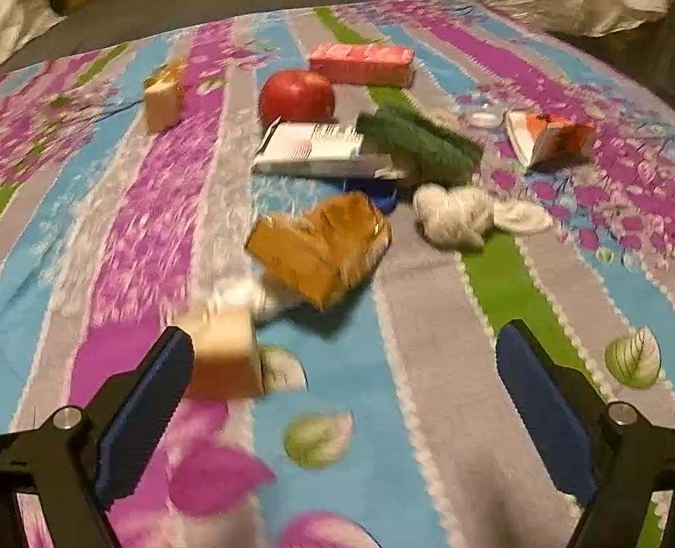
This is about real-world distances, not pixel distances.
What distance is there between point (105, 27) and point (486, 235)? No need to be exact.
About 1.17 m
Estimate the camera's range to point (247, 456). No need to be exact.
About 0.18 m
which is nearer, point (105, 27) or point (290, 76)
Point (290, 76)
